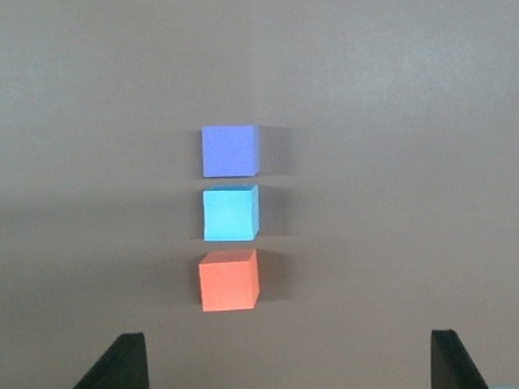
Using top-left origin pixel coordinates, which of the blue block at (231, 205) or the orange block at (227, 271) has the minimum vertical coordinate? the blue block
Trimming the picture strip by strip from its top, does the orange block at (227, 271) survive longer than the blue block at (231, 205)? yes
